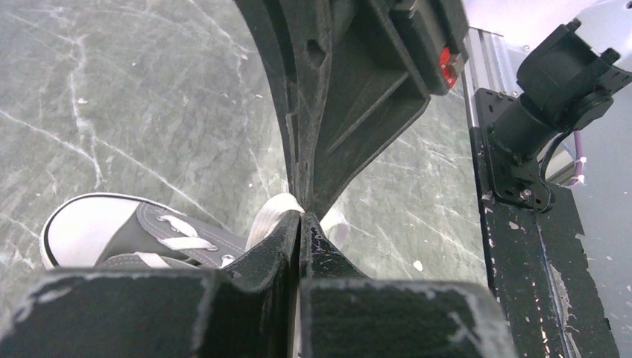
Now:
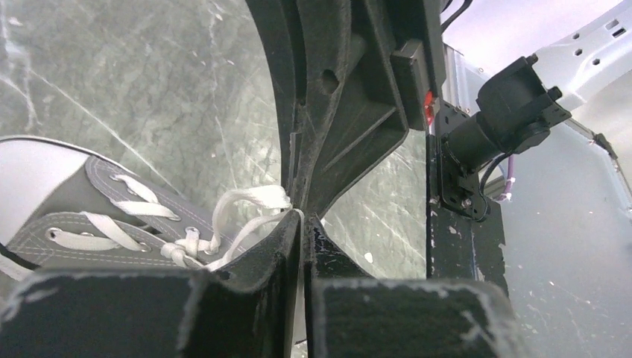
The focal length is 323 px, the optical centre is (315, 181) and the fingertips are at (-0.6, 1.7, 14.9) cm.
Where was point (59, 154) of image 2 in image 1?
[116, 205]
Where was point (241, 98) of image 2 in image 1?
[271, 127]
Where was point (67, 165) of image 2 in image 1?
[122, 214]
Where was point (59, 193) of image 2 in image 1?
[117, 238]
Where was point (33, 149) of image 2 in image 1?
[96, 204]
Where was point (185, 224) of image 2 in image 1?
[222, 252]
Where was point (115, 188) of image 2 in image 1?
[161, 228]
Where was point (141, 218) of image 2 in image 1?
[184, 252]
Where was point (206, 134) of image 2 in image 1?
[242, 166]
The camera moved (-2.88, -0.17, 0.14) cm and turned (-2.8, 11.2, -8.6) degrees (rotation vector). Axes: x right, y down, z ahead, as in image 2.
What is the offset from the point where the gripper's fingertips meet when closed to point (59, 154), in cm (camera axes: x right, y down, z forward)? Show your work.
Match in image 1: (116, 205)
Lens distortion: small
Corrected for the turn = (116, 205) rotated by (2.8, -11.2, 8.6) degrees = (15, 152)
Parallax in x = 15 - 59 = -44 px
Pixels from centre = 15 - 315 = -300 px
Depth = (focal length * move right - pixels from centre * move ahead) / parallax = (323 * (-2.88) - (-300) * 0.14) / (-44) = (-930.24 - (-42)) / (-44) = -888.24 / (-44) = 20.2 cm
Right of the camera ≈ -16.2 cm
Down from the camera ≈ -1.7 cm
From the fingertips = (right, down, depth) - fingertips = (-16.2, -1.7, 20.2) - (-0.6, 1.7, 14.9) = (-15.6, -3.4, 5.3) cm
Is that point where the fingertips would close? no
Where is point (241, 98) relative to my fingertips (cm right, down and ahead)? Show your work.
Match in image 1: (271, 127)
Lens distortion: small
Corrected for the turn = (271, 127) rotated by (2.8, -11.2, 8.6) degrees = (214, 97)
Parallax in x = 214 - 241 = -27 px
Pixels from centre = 214 - 315 = -101 px
Depth = (focal length * move right - pixels from centre * move ahead) / parallax = (323 * (-2.88) - (-101) * 0.14) / (-27) = (-930.24 - (-14.14)) / (-27) = -916.1 / (-27) = 33.9 cm
Right of the camera = (x - centre x) * depth / focal length = (241 - 315) * 33.9 / 323 = -7.8 cm
Down from the camera = (y - centre y) * depth / focal length = (98 - 181) * 33.9 / 323 = -8.7 cm
From the fingertips = (right, down, depth) - fingertips = (-7.8, -8.7, 33.9) - (-0.6, 1.7, 14.9) = (-7.2, -10.4, 19.0) cm
Is that point where the fingertips would close? no
